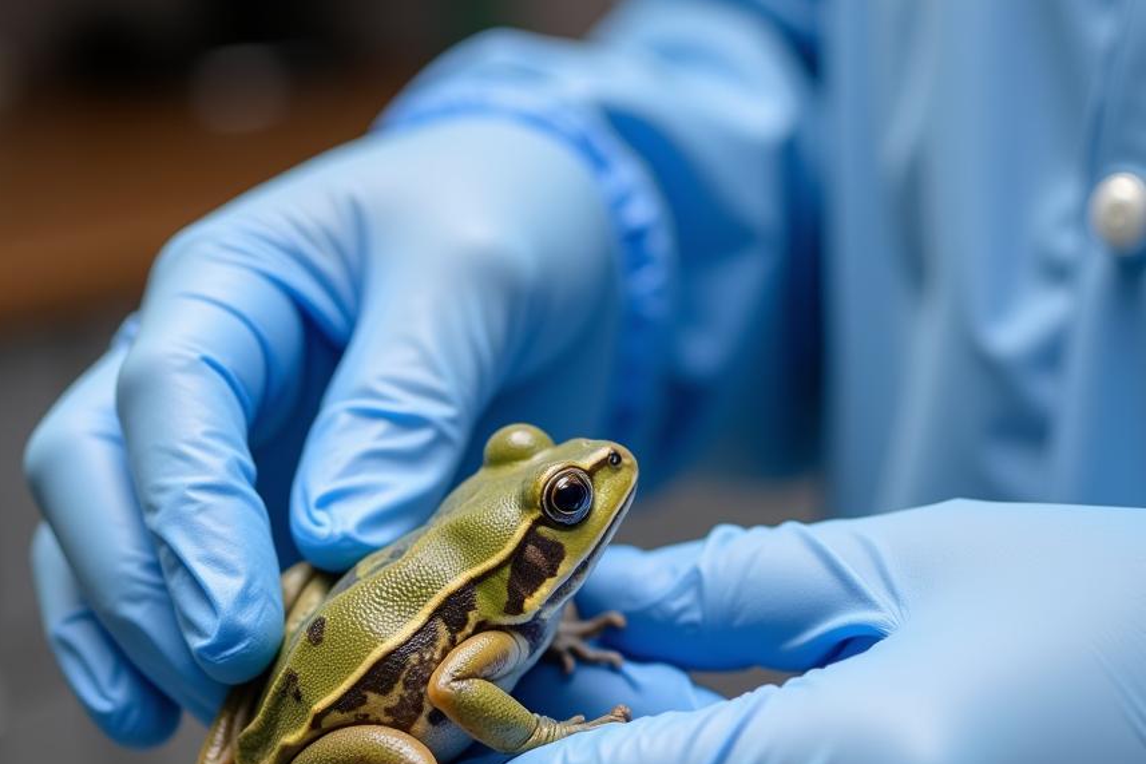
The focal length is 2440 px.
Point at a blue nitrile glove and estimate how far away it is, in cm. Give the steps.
Location: (324, 391)
Edges: (50, 632), (614, 139)
Size in pixels = √((614 - 50)² + (632 - 139)²) = 749 px
Real size ≈ 14.5 cm
Depth = focal length · real size / size in pixels = 2440 · 14.5 / 749 = 47.2 cm
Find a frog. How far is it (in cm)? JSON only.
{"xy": [425, 665], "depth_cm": 42.9}
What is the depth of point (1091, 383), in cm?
43.1
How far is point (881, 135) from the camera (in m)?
0.496
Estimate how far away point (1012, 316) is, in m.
0.456
